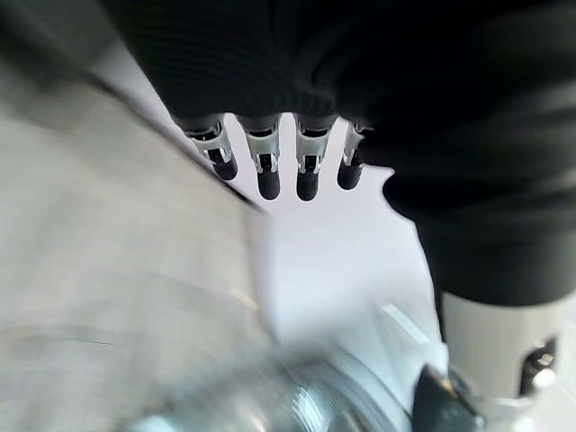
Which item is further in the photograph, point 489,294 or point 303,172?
point 303,172

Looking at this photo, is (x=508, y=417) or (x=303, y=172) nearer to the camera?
(x=508, y=417)

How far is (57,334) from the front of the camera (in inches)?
22.95

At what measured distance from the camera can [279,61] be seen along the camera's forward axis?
0.213 feet

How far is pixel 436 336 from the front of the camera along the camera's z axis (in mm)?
511

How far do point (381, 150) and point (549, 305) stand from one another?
0.059 m

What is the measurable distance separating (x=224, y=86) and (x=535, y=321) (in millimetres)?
104

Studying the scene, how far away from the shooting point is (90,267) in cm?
69.0

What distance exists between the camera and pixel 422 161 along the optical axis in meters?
0.067

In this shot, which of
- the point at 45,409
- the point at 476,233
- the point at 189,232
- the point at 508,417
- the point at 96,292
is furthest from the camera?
the point at 189,232

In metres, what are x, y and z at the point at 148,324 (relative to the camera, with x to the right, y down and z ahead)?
(-0.391, 0.248, 0.757)

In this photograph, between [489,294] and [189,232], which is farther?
[189,232]

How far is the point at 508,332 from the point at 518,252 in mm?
29

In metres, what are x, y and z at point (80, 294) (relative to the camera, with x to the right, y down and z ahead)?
(-0.490, 0.144, 0.648)

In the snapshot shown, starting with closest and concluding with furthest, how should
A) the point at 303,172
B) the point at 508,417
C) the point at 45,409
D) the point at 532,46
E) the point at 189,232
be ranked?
the point at 532,46 → the point at 508,417 → the point at 303,172 → the point at 45,409 → the point at 189,232

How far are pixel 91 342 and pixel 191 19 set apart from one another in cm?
77.4

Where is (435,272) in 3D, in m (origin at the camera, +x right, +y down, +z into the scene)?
(0.045, 0.013, 0.091)

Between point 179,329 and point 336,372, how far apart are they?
500mm

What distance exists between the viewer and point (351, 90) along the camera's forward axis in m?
0.063

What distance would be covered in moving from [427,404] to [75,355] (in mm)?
707

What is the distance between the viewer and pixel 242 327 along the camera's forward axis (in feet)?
3.537

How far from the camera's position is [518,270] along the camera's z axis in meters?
0.071

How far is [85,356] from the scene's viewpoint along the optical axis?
610 millimetres
